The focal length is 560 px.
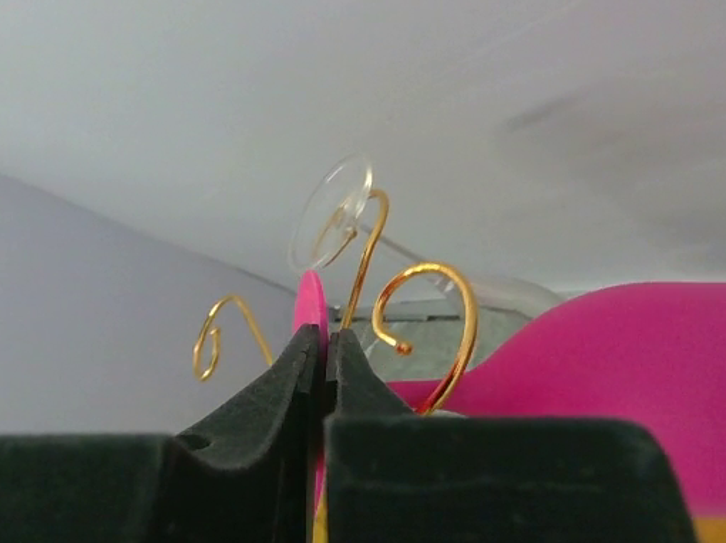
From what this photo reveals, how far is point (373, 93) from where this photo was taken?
35.1cm

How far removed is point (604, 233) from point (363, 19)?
10.48 inches

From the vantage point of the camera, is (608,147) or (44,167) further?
(44,167)

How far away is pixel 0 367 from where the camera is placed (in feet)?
2.252

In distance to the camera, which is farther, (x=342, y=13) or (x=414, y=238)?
(x=414, y=238)

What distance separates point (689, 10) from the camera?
23.5 cm

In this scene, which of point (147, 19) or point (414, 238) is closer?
point (147, 19)

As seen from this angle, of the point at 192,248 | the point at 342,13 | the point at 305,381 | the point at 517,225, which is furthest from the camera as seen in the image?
the point at 192,248

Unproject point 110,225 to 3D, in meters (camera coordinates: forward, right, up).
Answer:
(0.775, -0.355, 0.065)

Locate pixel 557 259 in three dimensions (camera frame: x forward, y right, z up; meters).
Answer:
(0.515, 0.178, 0.011)

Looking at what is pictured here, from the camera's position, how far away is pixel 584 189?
15.40 inches

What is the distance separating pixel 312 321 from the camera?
0.151 metres

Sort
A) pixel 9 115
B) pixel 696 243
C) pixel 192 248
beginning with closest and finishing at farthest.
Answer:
1. pixel 696 243
2. pixel 9 115
3. pixel 192 248

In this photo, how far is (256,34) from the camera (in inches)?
12.84

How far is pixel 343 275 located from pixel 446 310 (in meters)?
0.146

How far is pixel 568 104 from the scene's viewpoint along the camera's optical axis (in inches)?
12.27

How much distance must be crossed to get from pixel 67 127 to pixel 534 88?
0.434m

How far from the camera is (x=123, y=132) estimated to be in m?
0.502

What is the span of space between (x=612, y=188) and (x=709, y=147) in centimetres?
7.2

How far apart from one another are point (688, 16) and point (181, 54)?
0.289 m

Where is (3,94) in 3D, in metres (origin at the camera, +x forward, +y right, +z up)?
(0.490, -0.323, 0.159)

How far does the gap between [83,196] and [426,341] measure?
1.576 feet

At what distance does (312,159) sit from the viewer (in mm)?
460
